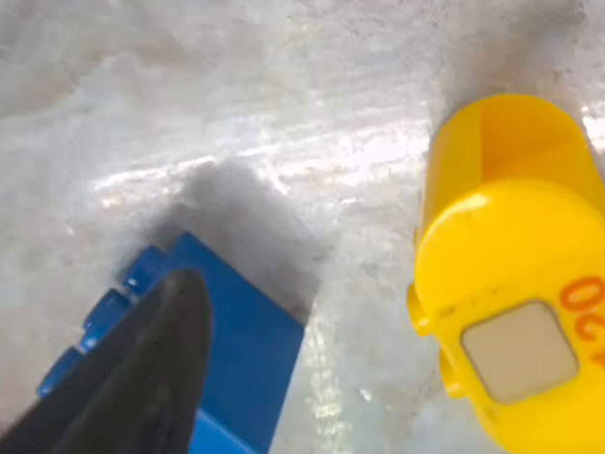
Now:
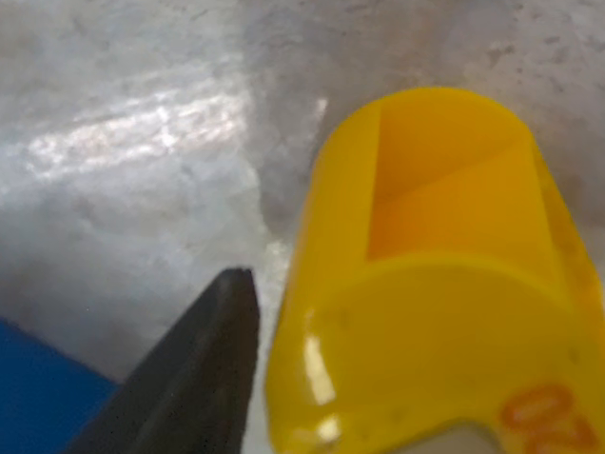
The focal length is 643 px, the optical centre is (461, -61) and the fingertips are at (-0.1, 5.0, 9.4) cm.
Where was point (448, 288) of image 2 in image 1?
[531, 203]
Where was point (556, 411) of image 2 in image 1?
[596, 297]
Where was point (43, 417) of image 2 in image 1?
[227, 322]
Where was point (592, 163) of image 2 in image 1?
out of view
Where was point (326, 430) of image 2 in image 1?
[450, 299]
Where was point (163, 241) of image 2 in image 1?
[324, 195]
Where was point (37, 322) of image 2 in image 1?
[230, 251]
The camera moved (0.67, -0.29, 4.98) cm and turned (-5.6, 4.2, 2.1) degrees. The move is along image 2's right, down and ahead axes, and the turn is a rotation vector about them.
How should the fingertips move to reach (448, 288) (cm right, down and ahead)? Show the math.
Match in image 1: (531, 203)
Lens distortion: small
With the camera's turn undone = (531, 203) rotated by (5.6, -4.2, -2.1) degrees = (490, 129)
Shift in y = 129 − 288 = -159 px
Pixels from centre = 129 − (-61) = 190 px
Depth = (focal length × move down − pixels from centre × move ahead) ÷ shift = (643 × (-0.29) − 190 × 4.98) ÷ (-159) = (-186.47 − 946.2) ÷ (-159) = -1132.67 ÷ (-159) = 7.1 cm
Right of the camera ≈ -0.1 cm
Down from the camera ≈ 3.6 cm
Offset = (right, down, depth) − fingertips = (-0.1, 3.6, 7.1) − (-0.1, 5.0, 9.4) = (0.0, -1.4, -2.3) cm
Would closing now pinch that exact spot? no
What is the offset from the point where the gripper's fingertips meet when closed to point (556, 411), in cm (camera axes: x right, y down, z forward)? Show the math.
Match in image 1: (596, 297)
Lens distortion: small
With the camera's turn undone = (596, 297) rotated by (5.6, -4.2, -2.1) degrees = (553, 211)
Shift in y = 211 − 411 = -200 px
Pixels from centre = 211 − (-61) = 272 px
Depth = (focal length × move down − pixels from centre × move ahead) ÷ shift = (643 × (-0.29) − 272 × 4.98) ÷ (-200) = (-186.47 − 1354.56) ÷ (-200) = -1541.03 ÷ (-200) = 7.7 cm
Right of the camera ≈ 1.2 cm
Down from the camera ≈ 5.3 cm
Offset = (right, down, depth) − fingertips = (1.2, 5.3, 7.7) − (-0.1, 5.0, 9.4) = (1.3, 0.3, -1.7) cm
Would closing now pinch that exact spot? yes
